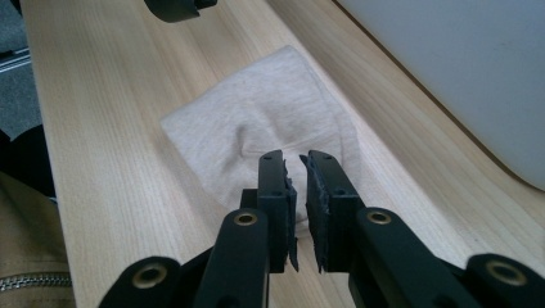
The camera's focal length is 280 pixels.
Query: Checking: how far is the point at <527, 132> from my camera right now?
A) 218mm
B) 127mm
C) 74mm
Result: B) 127mm
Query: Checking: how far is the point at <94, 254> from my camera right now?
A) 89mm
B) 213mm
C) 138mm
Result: C) 138mm
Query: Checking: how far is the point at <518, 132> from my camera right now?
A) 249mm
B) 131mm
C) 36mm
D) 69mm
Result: B) 131mm
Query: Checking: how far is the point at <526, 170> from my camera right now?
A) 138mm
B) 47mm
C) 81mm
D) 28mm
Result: A) 138mm
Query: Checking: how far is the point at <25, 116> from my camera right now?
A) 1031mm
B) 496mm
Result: A) 1031mm
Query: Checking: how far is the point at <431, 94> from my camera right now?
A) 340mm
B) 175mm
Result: B) 175mm
